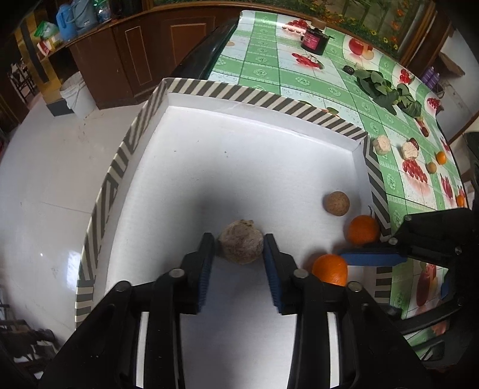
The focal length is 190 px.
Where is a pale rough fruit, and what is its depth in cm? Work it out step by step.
Location: (240, 241)
Opposite edges: (238, 220), (244, 264)
Span in the image = √((244 - 238)² + (264 - 220)²) = 44 px
Physical span ≈ 2.9 cm
Depth = focal length · physical span / span in the image = 190 · 2.9 / 44 = 12.5 cm
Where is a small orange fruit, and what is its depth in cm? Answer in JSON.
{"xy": [330, 268], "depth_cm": 10.4}
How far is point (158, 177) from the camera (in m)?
0.14
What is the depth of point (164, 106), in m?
0.16
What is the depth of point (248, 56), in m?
0.26
